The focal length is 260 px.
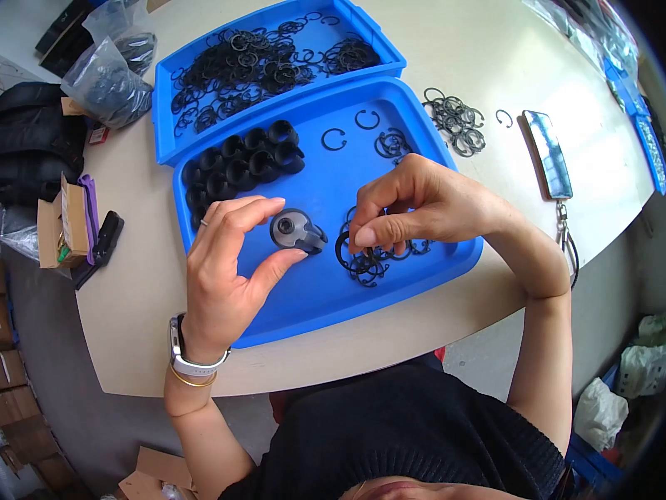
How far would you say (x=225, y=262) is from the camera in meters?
0.158

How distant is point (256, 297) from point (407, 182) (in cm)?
14.3

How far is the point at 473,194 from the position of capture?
16.3cm

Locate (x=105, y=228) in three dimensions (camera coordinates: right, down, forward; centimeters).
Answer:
(-44.1, -3.9, 35.0)

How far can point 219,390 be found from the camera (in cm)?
33.0

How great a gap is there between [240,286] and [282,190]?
0.196 m

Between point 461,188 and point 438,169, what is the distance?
0.072ft

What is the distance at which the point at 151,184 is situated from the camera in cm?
36.3

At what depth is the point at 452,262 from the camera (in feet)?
1.016

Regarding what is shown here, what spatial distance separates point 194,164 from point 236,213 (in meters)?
0.239

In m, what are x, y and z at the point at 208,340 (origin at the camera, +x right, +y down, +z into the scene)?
(-0.101, 0.075, 0.183)

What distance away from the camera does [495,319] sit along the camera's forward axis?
31.1 centimetres

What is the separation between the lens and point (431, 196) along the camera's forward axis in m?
0.169

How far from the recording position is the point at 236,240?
15.8cm

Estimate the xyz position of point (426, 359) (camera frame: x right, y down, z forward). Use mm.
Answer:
(181, 207, 432)

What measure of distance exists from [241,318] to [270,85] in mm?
368

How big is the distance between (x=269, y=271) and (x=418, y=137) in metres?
0.276

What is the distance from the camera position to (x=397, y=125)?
0.336 metres
